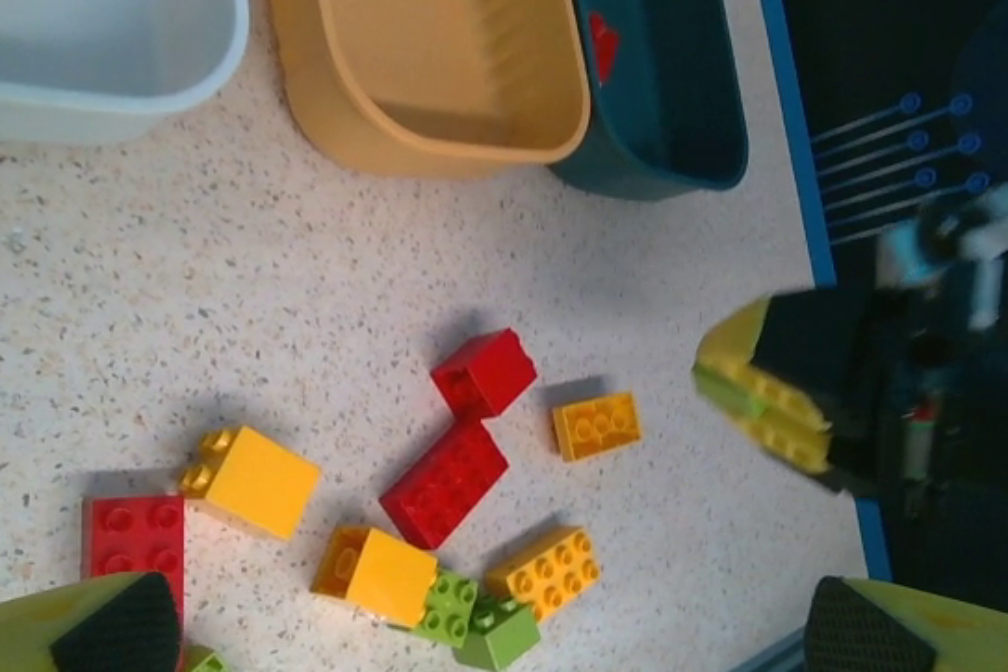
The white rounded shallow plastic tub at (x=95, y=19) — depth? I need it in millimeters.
294

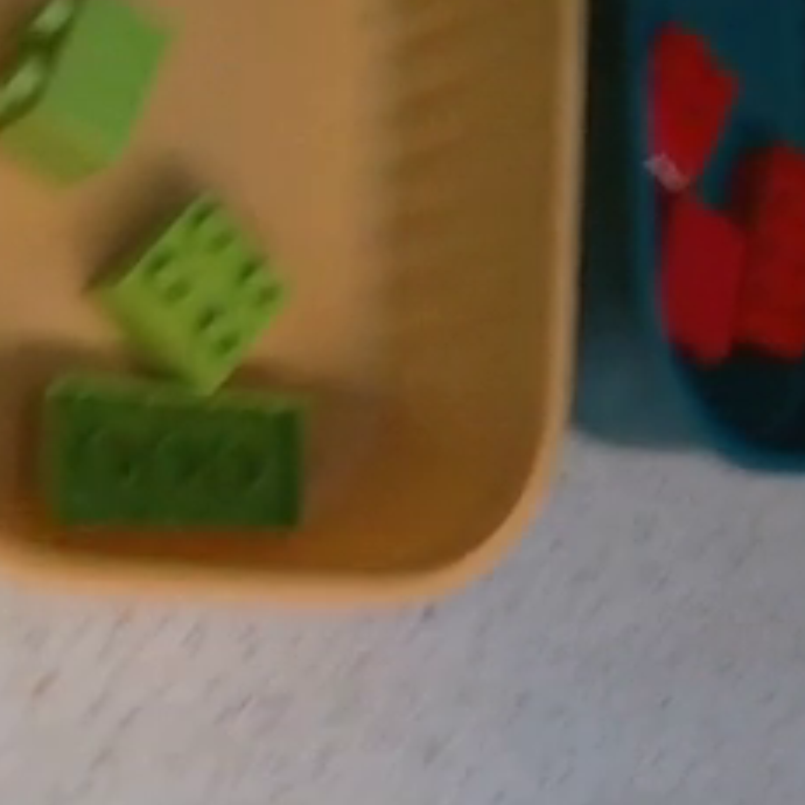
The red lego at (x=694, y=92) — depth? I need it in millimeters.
407

